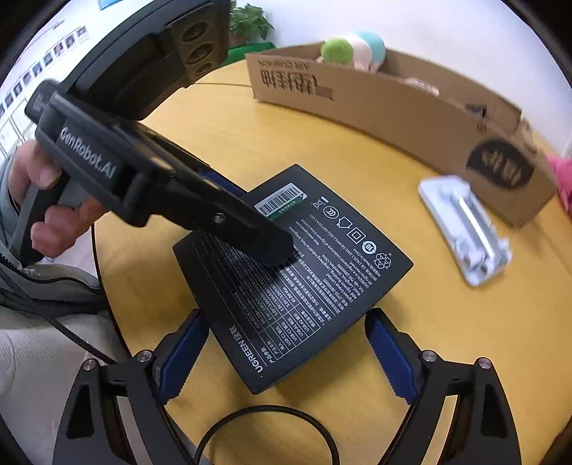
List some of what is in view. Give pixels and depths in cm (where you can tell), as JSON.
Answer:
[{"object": "black box", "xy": [322, 286], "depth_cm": 10.6}, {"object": "black cable", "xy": [268, 409]}]

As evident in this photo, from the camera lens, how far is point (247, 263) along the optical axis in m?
0.119

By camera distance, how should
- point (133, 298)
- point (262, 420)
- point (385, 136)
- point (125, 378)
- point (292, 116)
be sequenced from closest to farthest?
point (125, 378)
point (262, 420)
point (133, 298)
point (385, 136)
point (292, 116)

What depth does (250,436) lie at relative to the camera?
106mm

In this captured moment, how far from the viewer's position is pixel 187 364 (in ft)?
0.278

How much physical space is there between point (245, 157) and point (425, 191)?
0.709ft

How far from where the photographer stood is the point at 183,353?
83 millimetres

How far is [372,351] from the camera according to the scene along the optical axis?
127 millimetres

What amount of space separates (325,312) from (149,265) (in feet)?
0.605

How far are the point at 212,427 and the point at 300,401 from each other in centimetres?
6.6

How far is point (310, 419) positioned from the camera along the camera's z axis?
108 millimetres

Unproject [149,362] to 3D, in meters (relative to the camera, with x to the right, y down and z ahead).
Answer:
(-0.054, 0.046, 0.068)

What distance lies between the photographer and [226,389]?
12.7 centimetres

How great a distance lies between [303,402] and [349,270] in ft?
0.298

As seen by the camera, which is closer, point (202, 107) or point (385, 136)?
point (385, 136)

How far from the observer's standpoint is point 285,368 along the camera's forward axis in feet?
0.296

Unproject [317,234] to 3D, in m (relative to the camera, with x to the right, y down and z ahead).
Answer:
(0.019, -0.007, 0.119)
